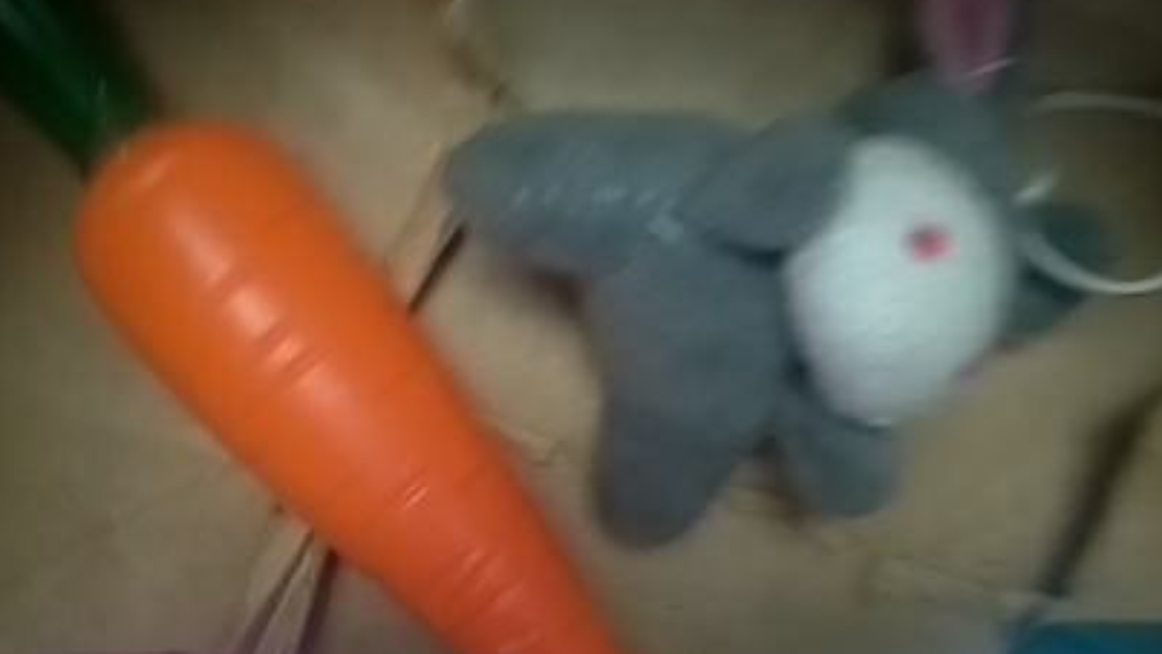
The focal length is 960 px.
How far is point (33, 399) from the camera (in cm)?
12.5
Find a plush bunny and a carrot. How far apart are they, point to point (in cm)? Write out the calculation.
Plush bunny: pixel (797, 286), depth ~ 10.1 cm
Carrot: pixel (344, 424), depth ~ 10.6 cm
Gap in the image plane ~ 5.1 cm
Depth gap = 10.6 - 10.1 = 0.5 cm
Total distance = sqrt(gap in the image plane**2 + depth gap**2) = sqrt(5.1**2 + 0.5**2) = 5.1 cm
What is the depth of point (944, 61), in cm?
11.3
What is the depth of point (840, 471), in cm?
10.9
